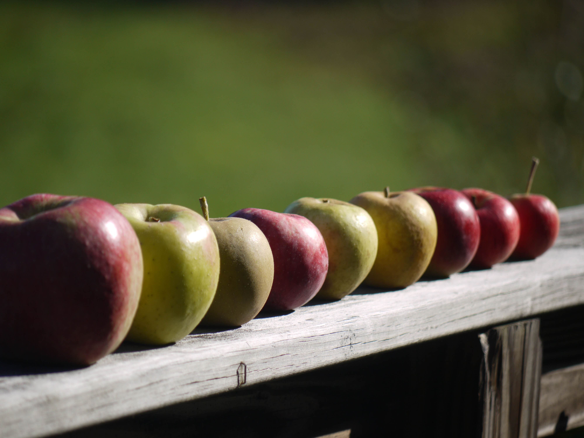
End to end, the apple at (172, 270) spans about 2.7 in.
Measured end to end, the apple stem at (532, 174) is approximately 1.3 in.
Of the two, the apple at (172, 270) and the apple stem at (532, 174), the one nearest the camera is the apple.
